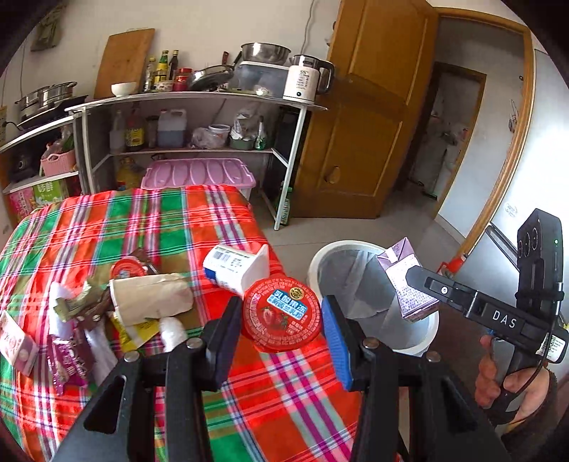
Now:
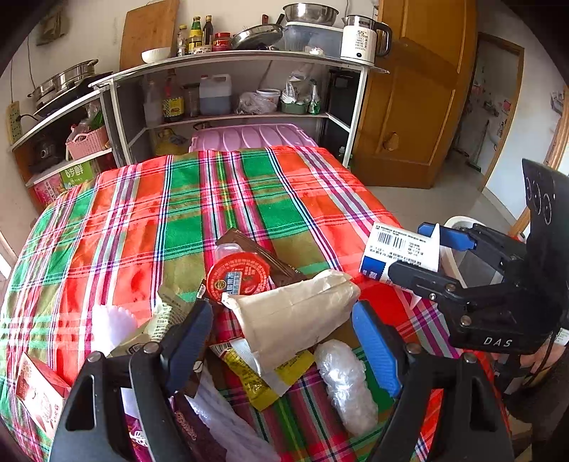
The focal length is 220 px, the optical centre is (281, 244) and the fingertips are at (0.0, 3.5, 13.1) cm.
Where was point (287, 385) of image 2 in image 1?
[143, 340]
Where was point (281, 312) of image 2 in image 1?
[132, 288]
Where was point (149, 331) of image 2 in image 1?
[77, 298]
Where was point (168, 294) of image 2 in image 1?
[91, 281]
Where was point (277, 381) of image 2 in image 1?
[137, 336]
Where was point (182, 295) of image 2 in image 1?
[102, 285]
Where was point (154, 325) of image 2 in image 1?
[80, 296]
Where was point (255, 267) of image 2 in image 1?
[136, 268]
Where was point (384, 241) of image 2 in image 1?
[217, 257]
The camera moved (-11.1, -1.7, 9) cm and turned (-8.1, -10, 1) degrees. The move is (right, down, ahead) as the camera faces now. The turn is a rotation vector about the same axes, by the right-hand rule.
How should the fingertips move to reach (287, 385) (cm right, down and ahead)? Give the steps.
Match in image 1: (143, 340)
Lens distortion: too large to triangulate
Estimated depth ≈ 12.0 cm
Right of the camera ≈ 0.4 cm
Down from the camera ≈ 9.1 cm
Offset = (right, down, depth) − fingertips = (0.4, 9.1, 12.0) − (0.0, 3.5, 13.1) = (0.4, 5.6, -1.1) cm
Between the fingers? no
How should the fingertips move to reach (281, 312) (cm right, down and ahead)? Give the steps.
Match in image 1: (132, 288)
Lens distortion: too large to triangulate
Estimated depth ≈ 11.3 cm
Right of the camera = (x − centre x) × depth ÷ focal length = (281 − 281) × 11.3 ÷ 220 = 0.0 cm
Down from the camera = (y − centre y) × depth ÷ focal length = (312 − 244) × 11.3 ÷ 220 = 3.5 cm
Offset = (right, down, depth) − fingertips = (0.0, 3.5, 11.3) − (0.0, 3.5, 13.1) = (0.0, 0.0, -1.8) cm
Between the fingers? yes
